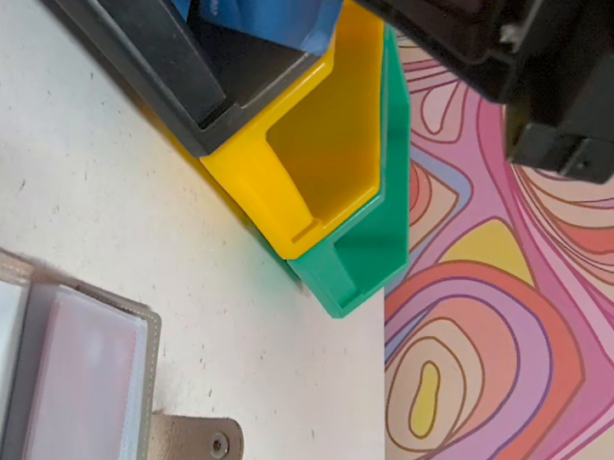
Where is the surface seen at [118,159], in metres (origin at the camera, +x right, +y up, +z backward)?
(-0.079, 0.027, -0.227)

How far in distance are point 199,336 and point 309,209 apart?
10.3 cm

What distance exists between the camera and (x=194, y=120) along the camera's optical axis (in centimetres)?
22.5

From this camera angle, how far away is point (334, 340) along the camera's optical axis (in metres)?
0.550

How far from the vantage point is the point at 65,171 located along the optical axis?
0.638 feet

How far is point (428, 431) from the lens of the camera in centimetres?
80.0

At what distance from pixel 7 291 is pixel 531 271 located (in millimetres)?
744

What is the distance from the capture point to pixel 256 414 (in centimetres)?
36.2

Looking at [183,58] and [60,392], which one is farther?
[183,58]

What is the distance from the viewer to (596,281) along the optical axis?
0.786 meters

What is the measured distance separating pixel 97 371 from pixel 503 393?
68.6cm

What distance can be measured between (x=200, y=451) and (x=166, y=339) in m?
0.049

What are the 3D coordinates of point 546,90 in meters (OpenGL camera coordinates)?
(0.074, 0.042, -0.205)

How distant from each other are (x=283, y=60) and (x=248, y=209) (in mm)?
82

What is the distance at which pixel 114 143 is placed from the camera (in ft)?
0.735

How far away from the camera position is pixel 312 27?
0.231 metres

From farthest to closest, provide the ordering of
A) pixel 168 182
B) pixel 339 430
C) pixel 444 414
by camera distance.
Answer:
pixel 444 414 > pixel 339 430 > pixel 168 182

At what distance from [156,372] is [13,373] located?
0.297 ft

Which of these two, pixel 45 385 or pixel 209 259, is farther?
pixel 209 259

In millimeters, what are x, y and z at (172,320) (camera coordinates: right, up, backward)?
(-65, -41, -265)

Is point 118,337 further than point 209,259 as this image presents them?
No

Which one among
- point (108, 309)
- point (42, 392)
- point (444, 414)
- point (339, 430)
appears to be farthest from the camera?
point (444, 414)

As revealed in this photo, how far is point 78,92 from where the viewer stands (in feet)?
0.664
